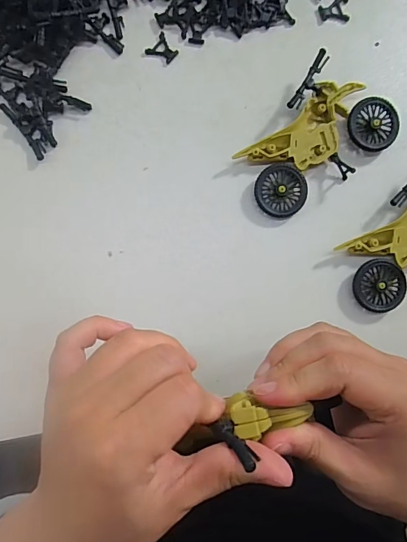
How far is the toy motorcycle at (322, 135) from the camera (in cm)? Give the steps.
Opposite edges: (365, 85), (261, 210)
Actual size ~ 11.9 cm
Size in the image = sqrt((365 - 261)**2 + (210 - 85)**2) = 163 px
Focal length ~ 410 px
Distance = focal length * actual size / size in the image = 410 * 11.9 / 163 = 29.9 cm
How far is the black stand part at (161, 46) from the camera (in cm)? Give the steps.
Opposite edges: (164, 32), (144, 55)
Actual size ~ 2.2 cm
Size in the image = sqrt((164 - 144)**2 + (55 - 32)**2) = 30 px
Distance = focal length * actual size / size in the image = 410 * 2.2 / 30 = 30.1 cm
